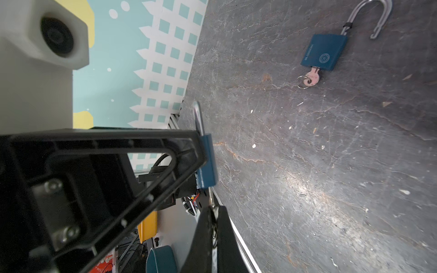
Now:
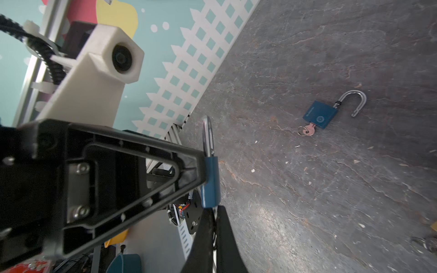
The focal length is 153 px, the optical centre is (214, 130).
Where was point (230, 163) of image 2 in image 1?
[229, 143]
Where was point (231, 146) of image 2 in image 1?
[227, 123]
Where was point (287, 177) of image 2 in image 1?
[293, 146]
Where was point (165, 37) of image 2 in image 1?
[129, 20]
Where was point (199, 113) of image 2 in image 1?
[191, 96]
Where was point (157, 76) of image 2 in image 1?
[136, 68]
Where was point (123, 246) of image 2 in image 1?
[157, 239]
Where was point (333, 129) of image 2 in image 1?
[345, 66]
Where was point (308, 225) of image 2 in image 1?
[328, 200]
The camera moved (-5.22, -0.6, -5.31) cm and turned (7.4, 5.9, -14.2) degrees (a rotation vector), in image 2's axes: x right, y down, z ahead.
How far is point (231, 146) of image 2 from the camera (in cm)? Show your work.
Same point in image 1: (227, 123)
Lens distortion: small
Without the rotation = (227, 123) rotated by (-7.4, -5.9, 14.2) degrees = (210, 144)
Parallax in x = 210 - 231 = -21 px
Pixels from centre = 210 - 214 = -4 px
Depth = (focal length * move right - pixels from centre * move ahead) / parallax = (153 * (-5.22) - (-4) * (-5.31)) / (-21) = (-798.66 - 21.24) / (-21) = -819.9 / (-21) = 39.0 cm
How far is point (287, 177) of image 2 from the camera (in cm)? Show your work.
Same point in image 1: (293, 146)
Lens distortion: small
Without the rotation = (293, 146) rotated by (-7.4, -5.9, 14.2) degrees = (268, 182)
Parallax in x = 268 - 287 = -19 px
Pixels from centre = 268 - 214 = 54 px
Depth = (focal length * move right - pixels from centre * move ahead) / parallax = (153 * (-5.22) - 54 * (-5.31)) / (-19) = (-798.66 - (-286.74)) / (-19) = -511.92 / (-19) = 26.9 cm
